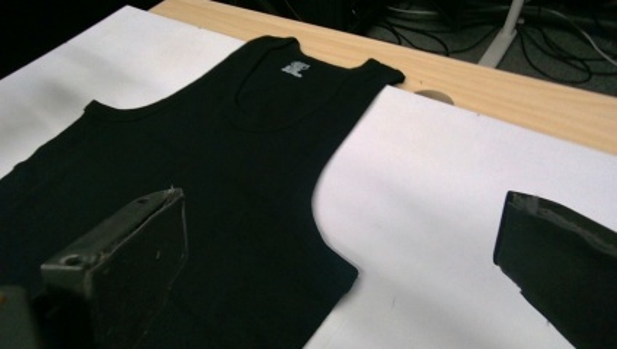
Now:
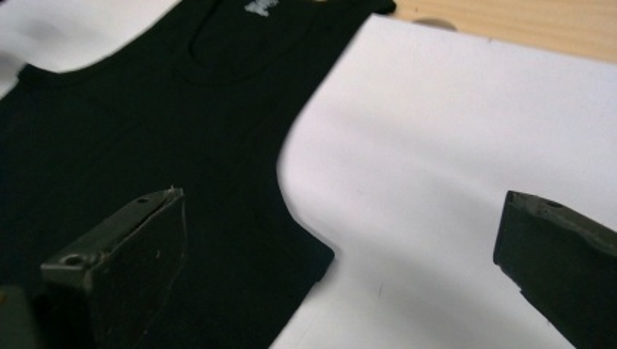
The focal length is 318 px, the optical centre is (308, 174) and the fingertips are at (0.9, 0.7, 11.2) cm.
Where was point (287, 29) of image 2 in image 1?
[318, 91]
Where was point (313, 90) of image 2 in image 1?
[340, 143]
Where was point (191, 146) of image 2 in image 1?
[239, 180]
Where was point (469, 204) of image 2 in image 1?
[463, 241]
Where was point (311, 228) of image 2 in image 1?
[340, 253]
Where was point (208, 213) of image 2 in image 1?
[256, 235]
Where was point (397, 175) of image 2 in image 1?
[408, 215]
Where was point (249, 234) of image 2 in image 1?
[290, 255]
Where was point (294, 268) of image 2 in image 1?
[327, 282]
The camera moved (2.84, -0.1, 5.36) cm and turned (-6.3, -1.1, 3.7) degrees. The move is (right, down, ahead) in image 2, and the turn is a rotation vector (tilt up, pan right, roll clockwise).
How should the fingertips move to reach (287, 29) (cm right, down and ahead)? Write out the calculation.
Match in image 1: (318, 91)
Lens distortion: small
Without the rotation = (318, 91) rotated by (6.3, 1.1, -3.7) degrees = (318, 52)
Parallax in x = 318 − 287 = 31 px
Pixels from centre = 318 − 308 = 10 px
Depth = (focal length × move right − pixels from centre × move ahead) ÷ parallax = (318 × 2.84 − 10 × 5.36) ÷ 31 = (903.12 − 53.6) ÷ 31 = 849.52 ÷ 31 = 27.4 cm
Right of the camera = (x − centre x) × depth ÷ focal length = (287 − 308) × 27.4 ÷ 318 = -1.8 cm
Down from the camera = (y − centre y) × depth ÷ focal length = (29 − 174) × 27.4 ÷ 318 = -12.5 cm
Offset = (right, down, depth) − fingertips = (-1.8, -12.5, 27.4) − (0.9, 0.7, 11.2) = (-2.7, -13.2, 16.2) cm
Between the fingers? no
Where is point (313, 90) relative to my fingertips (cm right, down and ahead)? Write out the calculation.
Match in image 1: (340, 143)
Lens distortion: small
Without the rotation = (340, 143) rotated by (6.3, 1.1, -3.7) degrees = (344, 105)
Parallax in x = 344 − 313 = 31 px
Pixels from centre = 344 − 308 = 36 px
Depth = (focal length × move right − pixels from centre × move ahead) ÷ parallax = (318 × 2.84 − 36 × 5.36) ÷ 31 = (903.12 − 192.96) ÷ 31 = 710.16 ÷ 31 = 22.9 cm
Right of the camera = (x − centre x) × depth ÷ focal length = (313 − 308) × 22.9 ÷ 318 = 0.4 cm
Down from the camera = (y − centre y) × depth ÷ focal length = (90 − 174) × 22.9 ÷ 318 = -6.0 cm
Offset = (right, down, depth) − fingertips = (0.4, -6.0, 22.9) − (0.9, 0.7, 11.2) = (-0.5, -6.7, 11.7) cm
Between the fingers? no
